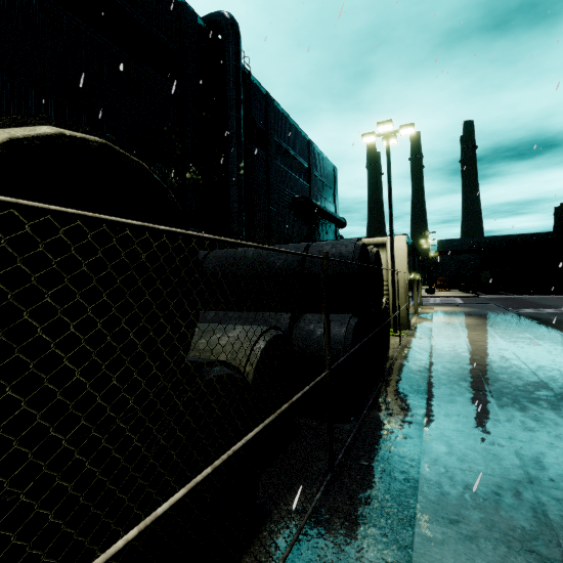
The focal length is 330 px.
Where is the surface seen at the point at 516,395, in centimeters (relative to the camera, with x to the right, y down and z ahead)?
(505, 243, 738)

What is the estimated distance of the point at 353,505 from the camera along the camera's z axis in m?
4.12

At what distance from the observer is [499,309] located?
26.5 metres

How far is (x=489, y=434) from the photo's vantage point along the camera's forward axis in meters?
5.60

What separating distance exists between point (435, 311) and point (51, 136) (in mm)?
27589

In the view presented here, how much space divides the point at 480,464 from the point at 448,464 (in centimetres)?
43

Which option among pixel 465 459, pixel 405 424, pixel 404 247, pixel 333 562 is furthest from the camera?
pixel 404 247

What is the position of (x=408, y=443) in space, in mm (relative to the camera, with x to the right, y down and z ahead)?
(2113, 2677, 5664)

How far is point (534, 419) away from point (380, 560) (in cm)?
455

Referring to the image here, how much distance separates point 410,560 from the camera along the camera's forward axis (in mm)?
3388

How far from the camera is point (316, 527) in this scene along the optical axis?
3.75 meters

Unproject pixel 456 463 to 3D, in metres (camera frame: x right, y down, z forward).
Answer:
(2.41, 2.50, 4.75)

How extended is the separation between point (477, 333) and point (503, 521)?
13650 millimetres

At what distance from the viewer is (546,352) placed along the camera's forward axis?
37.5 feet

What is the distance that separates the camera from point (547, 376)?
877 cm

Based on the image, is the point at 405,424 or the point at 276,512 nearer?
the point at 276,512

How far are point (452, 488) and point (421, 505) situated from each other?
0.58m

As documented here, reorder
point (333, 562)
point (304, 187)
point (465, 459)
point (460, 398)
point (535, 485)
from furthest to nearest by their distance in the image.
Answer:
1. point (304, 187)
2. point (460, 398)
3. point (465, 459)
4. point (535, 485)
5. point (333, 562)

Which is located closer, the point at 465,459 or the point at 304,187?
the point at 465,459

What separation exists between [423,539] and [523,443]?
2.99 m

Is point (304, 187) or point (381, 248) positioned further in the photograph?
point (304, 187)

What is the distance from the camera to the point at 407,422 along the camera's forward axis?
6.51 metres

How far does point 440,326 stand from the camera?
18062mm
